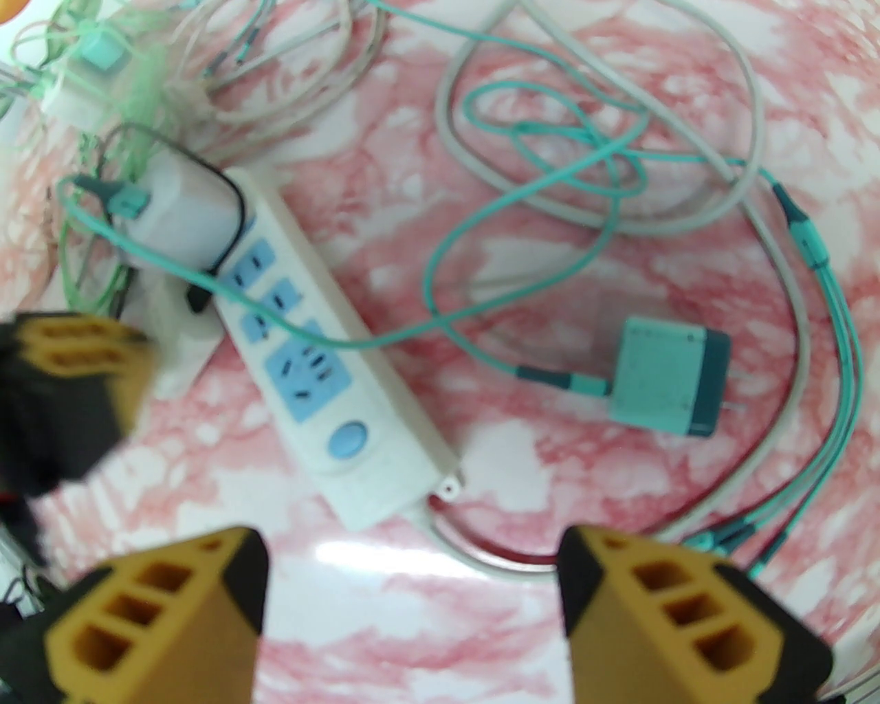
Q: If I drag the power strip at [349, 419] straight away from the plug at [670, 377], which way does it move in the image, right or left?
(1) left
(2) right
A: (1)
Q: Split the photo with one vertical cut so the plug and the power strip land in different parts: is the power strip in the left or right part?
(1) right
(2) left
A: (2)
